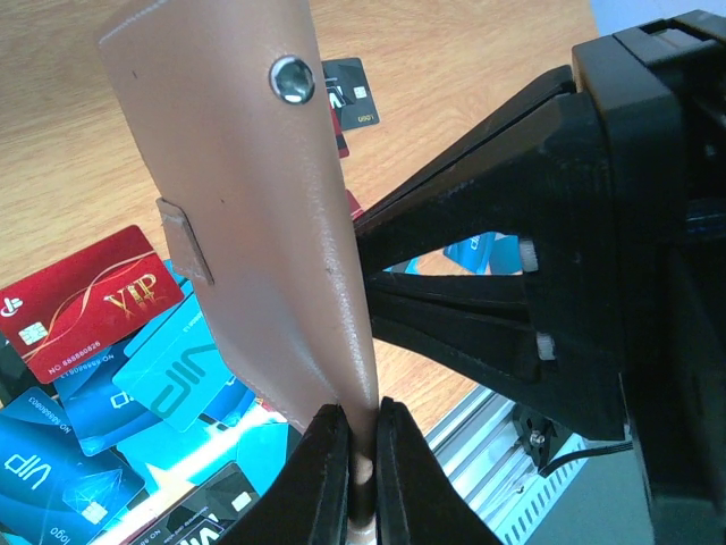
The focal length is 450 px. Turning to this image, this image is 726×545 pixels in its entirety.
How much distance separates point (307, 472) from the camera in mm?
64

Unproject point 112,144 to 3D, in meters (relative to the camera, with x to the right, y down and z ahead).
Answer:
(-0.145, -0.073, 0.260)

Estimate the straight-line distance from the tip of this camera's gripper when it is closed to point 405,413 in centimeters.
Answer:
1.4

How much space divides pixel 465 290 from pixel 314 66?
72 millimetres

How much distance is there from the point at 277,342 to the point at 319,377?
0.018m

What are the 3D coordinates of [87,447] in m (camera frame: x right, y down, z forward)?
(-0.152, 0.100, 0.246)

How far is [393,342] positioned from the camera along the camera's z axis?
0.113m

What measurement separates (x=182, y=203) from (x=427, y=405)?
0.320 meters

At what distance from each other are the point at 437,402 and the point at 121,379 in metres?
0.247

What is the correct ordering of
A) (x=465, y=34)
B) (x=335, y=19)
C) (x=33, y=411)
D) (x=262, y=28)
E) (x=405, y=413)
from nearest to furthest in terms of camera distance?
(x=262, y=28), (x=405, y=413), (x=33, y=411), (x=335, y=19), (x=465, y=34)

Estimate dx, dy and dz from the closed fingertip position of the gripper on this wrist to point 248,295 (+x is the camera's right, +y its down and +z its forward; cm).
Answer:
(-2.6, -2.8, 0.6)

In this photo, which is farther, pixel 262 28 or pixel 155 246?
pixel 155 246

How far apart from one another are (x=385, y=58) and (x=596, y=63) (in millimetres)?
318

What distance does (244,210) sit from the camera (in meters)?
0.081

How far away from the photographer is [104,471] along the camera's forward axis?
0.822ft

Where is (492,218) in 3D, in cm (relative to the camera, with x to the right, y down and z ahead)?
(2.2, -0.8, 7.3)

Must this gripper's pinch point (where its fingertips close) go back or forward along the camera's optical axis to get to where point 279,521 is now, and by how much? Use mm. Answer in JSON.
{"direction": "back", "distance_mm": 42}

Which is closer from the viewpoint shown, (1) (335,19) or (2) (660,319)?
(2) (660,319)

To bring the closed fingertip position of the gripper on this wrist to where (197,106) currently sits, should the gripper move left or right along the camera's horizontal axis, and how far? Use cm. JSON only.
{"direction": "left", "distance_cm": 2.8}

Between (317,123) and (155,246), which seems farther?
(155,246)

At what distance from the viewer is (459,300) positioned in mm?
113

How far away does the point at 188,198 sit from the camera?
3.88 inches

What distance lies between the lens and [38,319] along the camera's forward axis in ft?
0.776

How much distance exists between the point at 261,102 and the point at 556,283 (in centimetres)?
5.5

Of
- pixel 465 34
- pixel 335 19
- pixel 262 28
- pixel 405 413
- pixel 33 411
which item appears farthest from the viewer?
pixel 465 34

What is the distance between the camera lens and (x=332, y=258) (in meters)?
0.073

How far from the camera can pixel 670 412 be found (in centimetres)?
7.2
